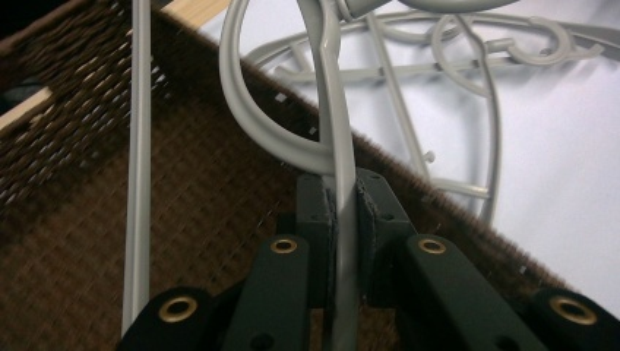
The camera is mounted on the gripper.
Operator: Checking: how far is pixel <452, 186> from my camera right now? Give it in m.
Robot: approximately 0.30 m
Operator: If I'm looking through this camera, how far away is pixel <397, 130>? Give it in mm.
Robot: approximately 324 mm
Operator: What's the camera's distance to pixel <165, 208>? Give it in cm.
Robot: approximately 28 cm
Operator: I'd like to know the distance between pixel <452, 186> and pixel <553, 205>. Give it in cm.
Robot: approximately 9 cm
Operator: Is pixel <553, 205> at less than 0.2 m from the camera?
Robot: no
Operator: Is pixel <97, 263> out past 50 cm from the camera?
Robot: no
